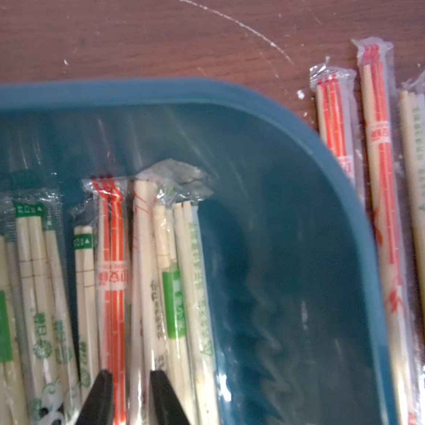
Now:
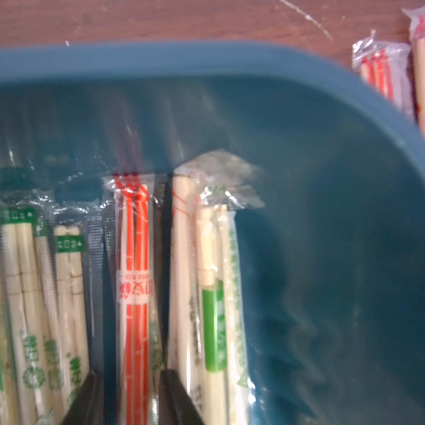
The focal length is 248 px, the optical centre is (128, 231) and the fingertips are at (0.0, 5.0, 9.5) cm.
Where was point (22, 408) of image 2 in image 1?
[32, 375]
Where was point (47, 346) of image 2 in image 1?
[54, 324]
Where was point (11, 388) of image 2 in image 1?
[19, 358]
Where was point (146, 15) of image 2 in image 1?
[134, 39]
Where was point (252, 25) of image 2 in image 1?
[225, 50]
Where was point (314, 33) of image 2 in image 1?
[278, 58]
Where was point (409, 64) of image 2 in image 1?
[357, 86]
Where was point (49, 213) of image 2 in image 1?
[56, 208]
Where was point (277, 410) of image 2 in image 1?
[245, 380]
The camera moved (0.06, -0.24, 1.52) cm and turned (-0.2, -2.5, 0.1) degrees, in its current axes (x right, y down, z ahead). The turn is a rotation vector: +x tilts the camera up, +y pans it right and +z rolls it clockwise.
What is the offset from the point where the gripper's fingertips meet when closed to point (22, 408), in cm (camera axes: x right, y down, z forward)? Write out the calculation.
In image 1: (32, 375)
Lens distortion: small
Without the rotation = (32, 375) rotated by (0.2, 2.5, -0.1) degrees = (45, 372)
Parallax in y = 372 - 408 = -36 px
Pixels from centre = 372 - 231 = 141 px
Depth = (focal length × move down - pixels from centre × move ahead) / parallax = (248 × (-0.24) - 141 × 1.52) / (-36) = (-59.52 - 214.32) / (-36) = -273.84 / (-36) = 7.6 cm
Right of the camera ≈ -3.3 cm
Down from the camera ≈ 5.1 cm
From the fingertips = (right, down, depth) - fingertips = (-3.3, 5.1, 7.6) - (0.0, 5.0, 9.5) = (-3.3, 0.1, -1.9) cm
Between the fingers? maybe
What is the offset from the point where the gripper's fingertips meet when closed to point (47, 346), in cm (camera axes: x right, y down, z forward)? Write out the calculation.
In image 1: (54, 324)
Lens distortion: small
Without the rotation = (54, 324) rotated by (0.2, 2.5, -0.1) degrees = (66, 322)
Parallax in y = 322 - 346 = -24 px
Pixels from centre = 322 - 231 = 91 px
Depth = (focal length × move down - pixels from centre × move ahead) / parallax = (248 × (-0.24) - 91 × 1.52) / (-24) = (-59.52 - 138.32) / (-24) = -197.84 / (-24) = 8.2 cm
Right of the camera ≈ -2.7 cm
Down from the camera ≈ 3.6 cm
From the fingertips = (right, down, depth) - fingertips = (-2.7, 3.6, 8.2) - (0.0, 5.0, 9.5) = (-2.7, -1.4, -1.3) cm
Between the fingers? no
